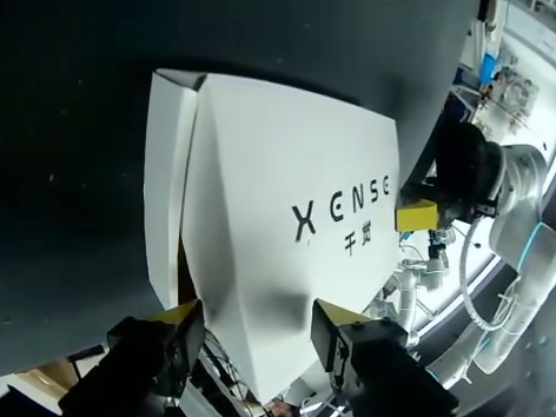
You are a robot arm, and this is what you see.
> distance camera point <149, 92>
Approx. 8.8 centimetres.
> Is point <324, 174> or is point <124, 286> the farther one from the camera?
Point <124, 286>.
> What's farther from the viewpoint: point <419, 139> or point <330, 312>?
Point <419, 139>.
